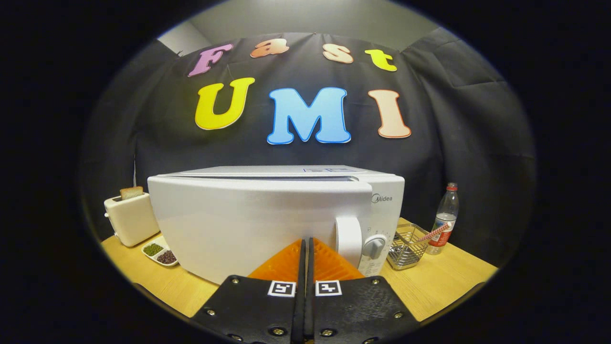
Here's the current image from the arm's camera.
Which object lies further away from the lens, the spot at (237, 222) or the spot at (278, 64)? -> Farther: the spot at (278, 64)
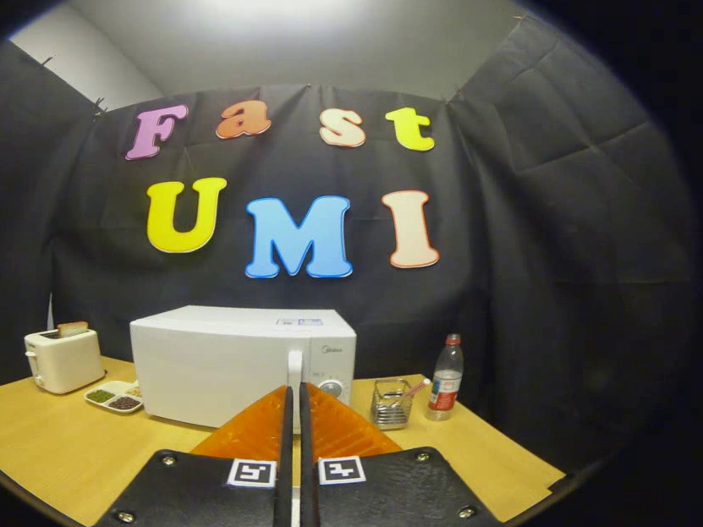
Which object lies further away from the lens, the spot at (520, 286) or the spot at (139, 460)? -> Farther: the spot at (520, 286)
